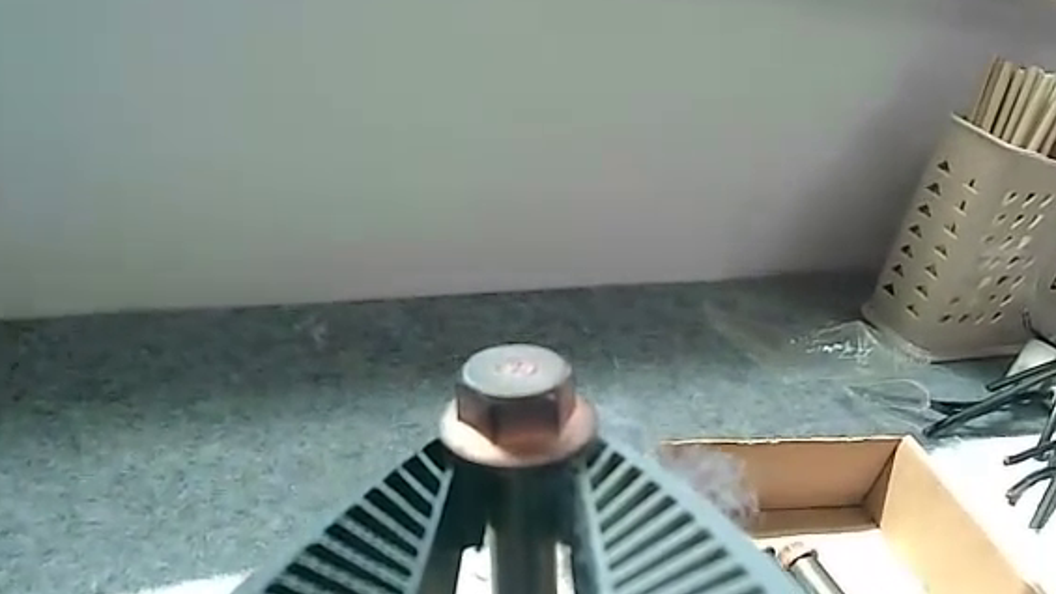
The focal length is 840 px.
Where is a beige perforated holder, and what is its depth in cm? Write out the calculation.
Position in the image: (1004, 236)
Endpoints: (953, 358), (1043, 157)
Span in pixels = √((1043 − 953)² + (358 − 157)²) = 220 px
Physical span ≈ 15.2 cm
Depth = focal length × physical span / span in pixels = 840 × 15.2 / 220 = 58.0 cm
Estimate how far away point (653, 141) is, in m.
0.545
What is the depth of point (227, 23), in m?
0.409
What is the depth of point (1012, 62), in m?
0.626
